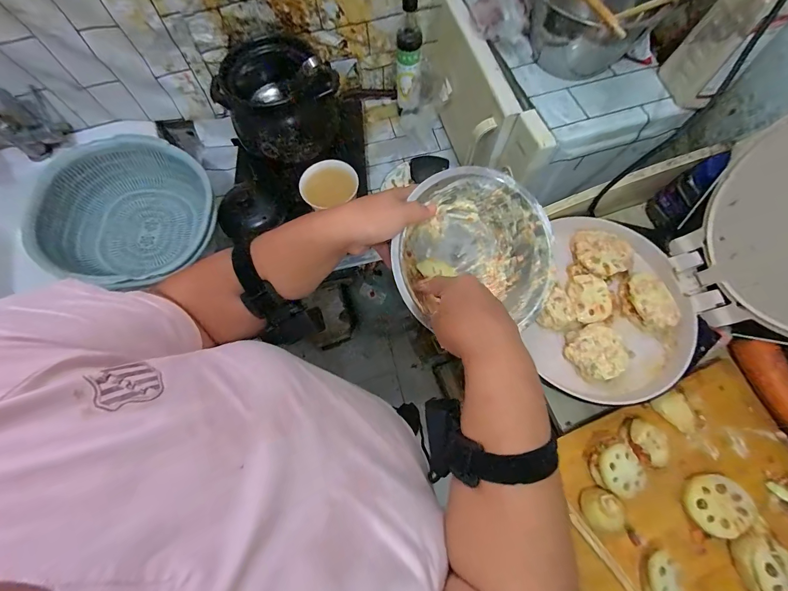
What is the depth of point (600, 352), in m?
0.456
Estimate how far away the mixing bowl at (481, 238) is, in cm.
44.4
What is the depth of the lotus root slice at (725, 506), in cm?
43.0
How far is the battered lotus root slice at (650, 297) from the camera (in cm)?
49.0
